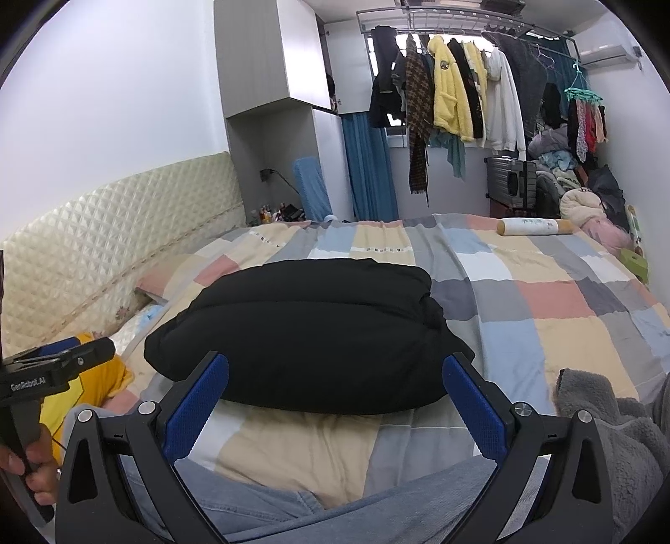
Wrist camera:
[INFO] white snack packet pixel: Not in the image
[INFO] white roll visible: 1
